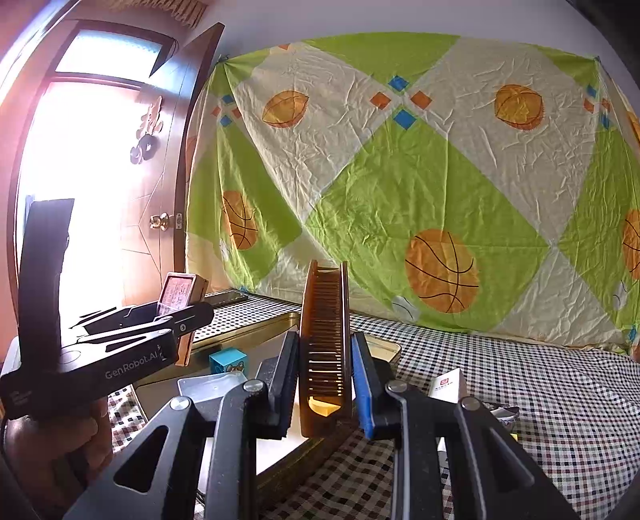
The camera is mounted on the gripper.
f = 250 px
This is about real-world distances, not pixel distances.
(1) If I drew a straight line from point x=253, y=311 to point x=165, y=304, how long would it be?
Solution: They're about 37.2 cm apart.
(2) Tell me how far it is between point x=195, y=308 and point x=229, y=113.
Solution: Just about 71.5 cm.
(3) What distance is point x=165, y=304 from the camera at?
Solution: I'd estimate 17.4 cm.
(4) Does point x=275, y=251 or point x=195, y=308 sit farther from the camera?
Solution: Probably point x=275, y=251.
(5) I want to know how far point x=253, y=311 is from the camera.
Solution: It's about 54.1 cm away.
(6) Camera distance of point x=190, y=90?
Solution: That's 62.4 cm.
(7) Along the viewing direction, how far away is point x=388, y=182?
Solution: The depth is 44.7 cm.
(8) Estimate the distance between the camera and point x=229, y=113.
Solution: It's 60.3 cm away.
